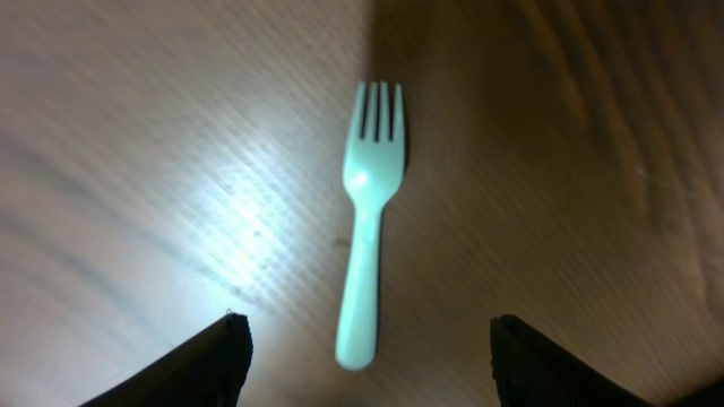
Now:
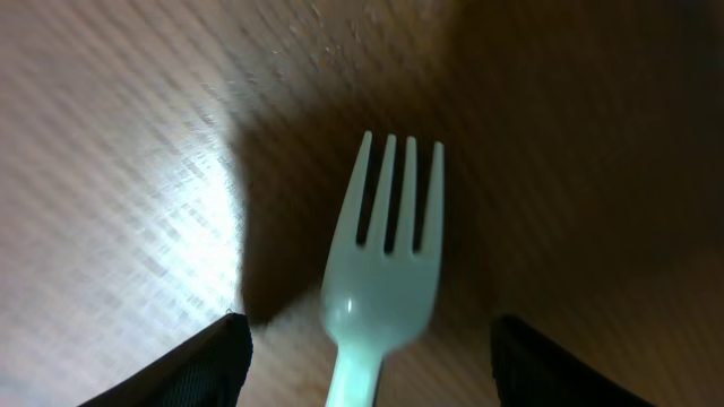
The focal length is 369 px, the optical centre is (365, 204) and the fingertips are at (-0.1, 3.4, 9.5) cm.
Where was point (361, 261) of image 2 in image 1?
[363, 148]
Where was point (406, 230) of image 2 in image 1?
[384, 131]
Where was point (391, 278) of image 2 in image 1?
[379, 156]
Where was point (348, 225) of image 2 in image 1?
[355, 131]
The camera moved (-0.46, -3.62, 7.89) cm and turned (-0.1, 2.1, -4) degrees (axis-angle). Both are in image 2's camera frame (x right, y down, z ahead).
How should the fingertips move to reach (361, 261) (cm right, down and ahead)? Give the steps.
Same point in image 1: (363, 148)
Lens distortion: small
Corrected for the turn = (363, 148) rotated by (0.1, -2.1, 4) degrees = (353, 147)
Disparity in y = 147 − 261 = -114 px
Pixels from centre = 147 − 204 = -57 px
Depth = (focal length × move down − pixels from centre × move ahead) / disparity = (369 × (-3.62) − (-57) × 7.89) / (-114) = (-1335.78 − (-449.73)) / (-114) = -886.05 / (-114) = 7.8 cm
Right of the camera = (x − centre x) × depth / focal length = (361 − 365) × 7.8 / 369 = -0.1 cm
Down from the camera = (y − centre y) × depth / focal length = (261 − 204) × 7.8 / 369 = 1.2 cm
Offset = (right, down, depth) − fingertips = (-0.1, 1.2, 7.8) − (-0.1, 3.4, 9.5) = (0.0, -2.2, -1.7) cm
Between the fingers? no
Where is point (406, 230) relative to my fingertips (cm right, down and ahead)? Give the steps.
Same point in image 1: (384, 131)
Lens distortion: small
Corrected for the turn = (384, 131) rotated by (0.1, -2.1, 4) degrees = (376, 131)
Disparity in y = 131 − 230 = -99 px
Pixels from centre = 131 − 204 = -73 px
Depth = (focal length × move down − pixels from centre × move ahead) / disparity = (369 × (-3.62) − (-73) × 7.89) / (-99) = (-1335.78 − (-575.97)) / (-99) = -759.81 / (-99) = 7.7 cm
Right of the camera = (x − centre x) × depth / focal length = (406 − 365) × 7.7 / 369 = 0.9 cm
Down from the camera = (y − centre y) × depth / focal length = (230 − 204) × 7.7 / 369 = 0.5 cm
Offset = (right, down, depth) − fingertips = (0.9, 0.5, 7.7) − (-0.1, 3.4, 9.5) = (1.0, -2.9, -1.8) cm
Between the fingers? no
